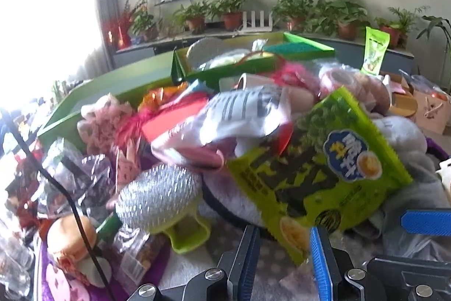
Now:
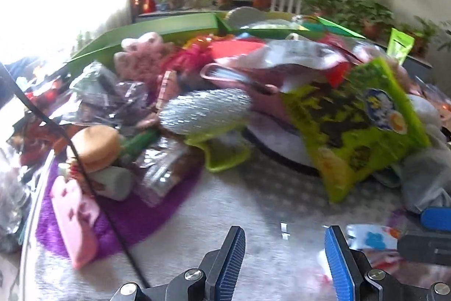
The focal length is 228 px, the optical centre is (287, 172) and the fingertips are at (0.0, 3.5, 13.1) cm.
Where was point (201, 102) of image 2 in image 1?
[150, 192]
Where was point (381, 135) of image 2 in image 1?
[351, 188]
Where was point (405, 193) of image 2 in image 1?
[387, 245]
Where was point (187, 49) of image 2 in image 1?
[141, 111]
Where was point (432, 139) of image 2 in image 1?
[416, 171]
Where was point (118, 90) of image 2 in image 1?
[84, 168]
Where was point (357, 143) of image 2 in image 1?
[322, 207]
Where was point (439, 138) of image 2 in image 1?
[425, 167]
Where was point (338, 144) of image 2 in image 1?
[300, 212]
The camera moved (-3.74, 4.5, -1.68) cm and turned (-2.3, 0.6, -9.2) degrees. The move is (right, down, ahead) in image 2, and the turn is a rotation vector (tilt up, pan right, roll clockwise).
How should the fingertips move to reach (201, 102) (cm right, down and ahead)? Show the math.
Match in image 1: (150, 192)
Lens distortion: too large to triangulate
Depth: about 14.8 cm
Right of the camera: about -6.1 cm
Down from the camera: about -5.0 cm
From the fingertips = (right, down, depth) - fingertips = (-6.1, -5.0, 14.8) - (0.0, 3.5, 13.1) = (-6.1, -8.5, 1.7) cm
Between the fingers? no
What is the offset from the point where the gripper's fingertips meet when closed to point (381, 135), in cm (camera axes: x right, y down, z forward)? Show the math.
Match in image 1: (351, 188)
Lens distortion: too large to triangulate
Depth: about 18.3 cm
Right of the camera: about 8.1 cm
Down from the camera: about -3.2 cm
From the fingertips = (right, down, depth) - fingertips = (8.1, -3.2, 18.3) - (0.0, 3.5, 13.1) = (8.1, -6.7, 5.2) cm
Between the fingers? no
